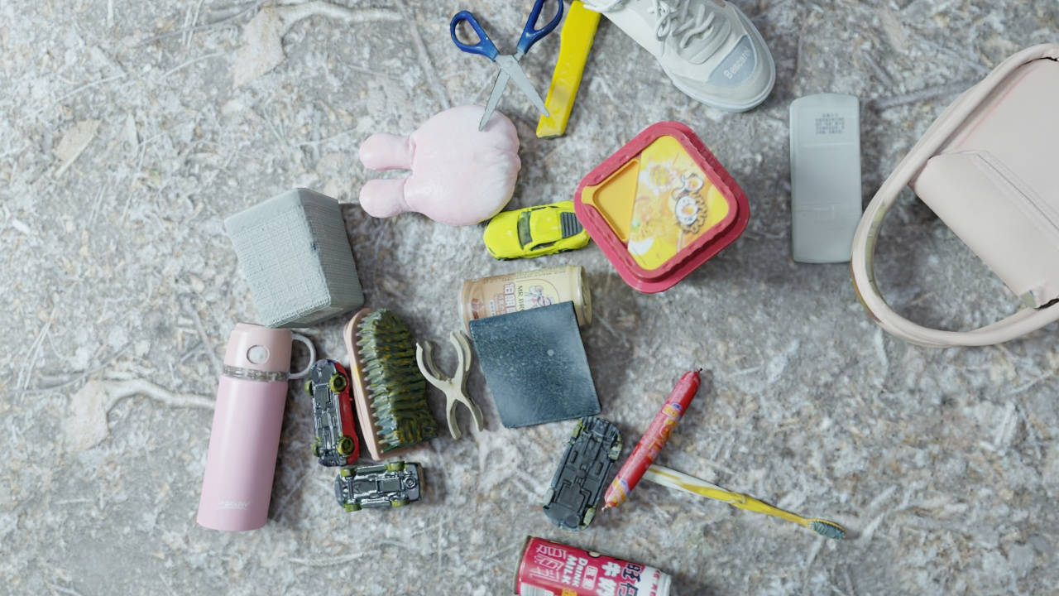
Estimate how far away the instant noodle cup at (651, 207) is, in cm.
64.8
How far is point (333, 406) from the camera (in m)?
0.733
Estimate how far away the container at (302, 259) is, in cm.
74.5
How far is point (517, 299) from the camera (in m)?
0.674
